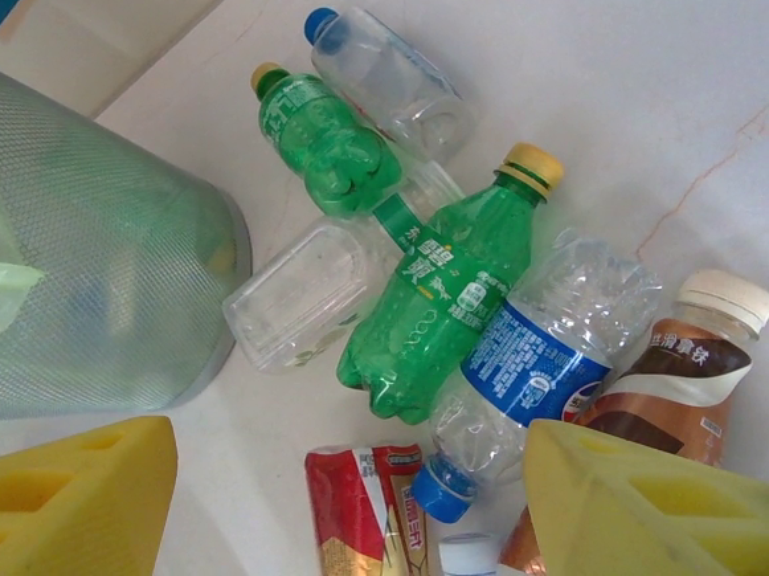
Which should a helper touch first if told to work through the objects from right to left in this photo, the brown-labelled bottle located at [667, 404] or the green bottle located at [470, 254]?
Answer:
The brown-labelled bottle
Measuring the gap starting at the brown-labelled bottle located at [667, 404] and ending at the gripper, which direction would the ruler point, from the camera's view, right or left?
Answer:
Left
